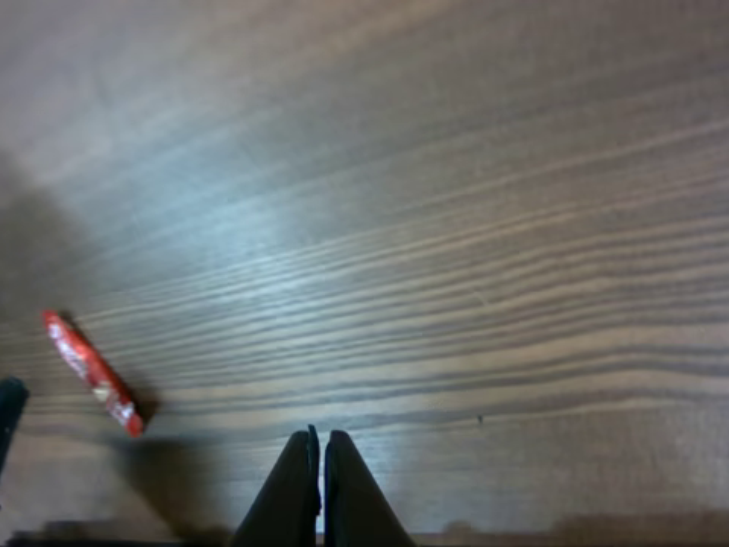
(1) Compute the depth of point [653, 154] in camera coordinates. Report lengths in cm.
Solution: 29 centimeters
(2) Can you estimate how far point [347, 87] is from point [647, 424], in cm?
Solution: 29 centimeters
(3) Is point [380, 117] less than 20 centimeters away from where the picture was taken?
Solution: Nope
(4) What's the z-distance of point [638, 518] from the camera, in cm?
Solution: 30 centimeters
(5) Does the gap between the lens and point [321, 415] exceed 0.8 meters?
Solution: Nope
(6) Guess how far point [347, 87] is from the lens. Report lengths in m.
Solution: 0.35 meters
